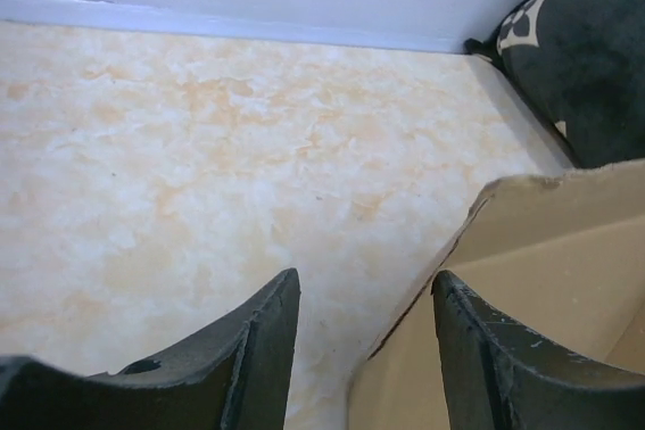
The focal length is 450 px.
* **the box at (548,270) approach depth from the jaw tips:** 6.1 centimeters.
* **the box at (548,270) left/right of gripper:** Right.
